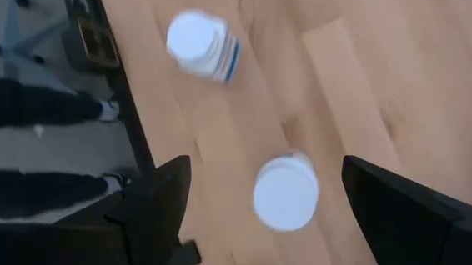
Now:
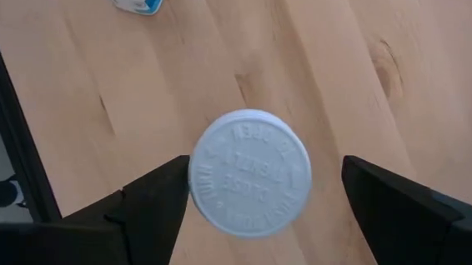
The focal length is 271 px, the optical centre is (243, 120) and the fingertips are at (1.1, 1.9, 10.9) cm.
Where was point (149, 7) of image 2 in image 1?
[226, 81]
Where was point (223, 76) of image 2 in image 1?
[273, 123]
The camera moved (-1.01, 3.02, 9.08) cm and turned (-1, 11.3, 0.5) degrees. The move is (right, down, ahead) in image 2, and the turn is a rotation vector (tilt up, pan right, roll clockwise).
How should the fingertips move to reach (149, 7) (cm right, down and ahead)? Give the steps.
Same point in image 1: (226, 81)
Lens distortion: small
With the camera's turn undone = (226, 81) rotated by (1, -11.3, -0.5) degrees = (170, 75)
Shift in y = 75 − 7 = 68 px
Pixels from centre = 75 − 120 = -45 px
Depth = (focal length × move down − pixels from centre × move ahead) / shift = (271 × 3.02 − (-45) × 9.08) / 68 = (818.42 − (-408.6)) / 68 = 1227.02 / 68 = 18.0 cm
Right of the camera = (x − centre x) × depth / focal length = (149 − 243) × 18.0 / 271 = -6.2 cm
Down from the camera = (y − centre y) × depth / focal length = (7 − 120) × 18.0 / 271 = -7.5 cm
From the fingertips = (right, down, depth) − fingertips = (-6.2, -7.5, 18.0) − (1.1, 1.9, 10.9) = (-7.3, -9.4, 7.1) cm
Is that point where the fingertips would close? no
